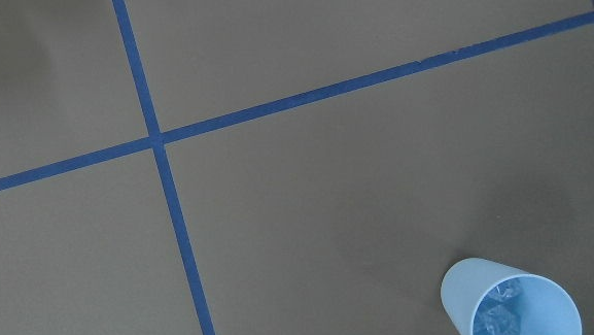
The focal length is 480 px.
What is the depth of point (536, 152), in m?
0.409
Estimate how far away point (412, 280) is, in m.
0.405
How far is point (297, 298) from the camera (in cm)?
40.3
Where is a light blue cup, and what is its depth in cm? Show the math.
Location: (551, 328)
Endpoints: (444, 306), (574, 306)
Apparent size = 574 - 444 = 130 px
Physical size: about 9.2 cm
Distance = focal length * physical size / apparent size = 480 * 9.2 / 130 = 34.0 cm
